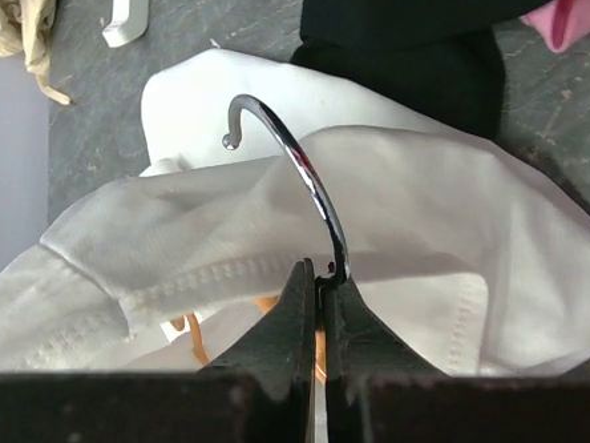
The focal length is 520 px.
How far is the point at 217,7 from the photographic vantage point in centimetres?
39.2

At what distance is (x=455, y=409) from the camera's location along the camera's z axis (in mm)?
32

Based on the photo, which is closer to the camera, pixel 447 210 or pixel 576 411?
pixel 576 411

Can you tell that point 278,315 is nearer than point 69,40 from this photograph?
Yes

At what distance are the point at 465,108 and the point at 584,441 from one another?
0.728 ft

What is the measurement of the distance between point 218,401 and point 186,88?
1.283 feet

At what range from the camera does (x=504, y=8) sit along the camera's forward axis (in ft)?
0.633

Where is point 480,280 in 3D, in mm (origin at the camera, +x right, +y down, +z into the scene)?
(74, 23, 202)

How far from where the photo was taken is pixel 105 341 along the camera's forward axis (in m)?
0.160

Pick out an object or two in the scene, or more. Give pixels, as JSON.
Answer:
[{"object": "metal hook", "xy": [307, 172]}]

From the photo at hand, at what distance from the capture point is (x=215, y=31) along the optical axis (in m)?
0.394

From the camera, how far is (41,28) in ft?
2.034

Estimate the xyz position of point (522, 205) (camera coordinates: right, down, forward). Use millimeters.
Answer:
(90, -6, 200)

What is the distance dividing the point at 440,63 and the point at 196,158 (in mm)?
223

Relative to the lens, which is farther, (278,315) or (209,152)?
(209,152)

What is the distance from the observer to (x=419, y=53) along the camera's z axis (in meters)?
0.241

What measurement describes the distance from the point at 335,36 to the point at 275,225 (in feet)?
0.434

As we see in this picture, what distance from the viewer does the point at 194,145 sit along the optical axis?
1.333 ft
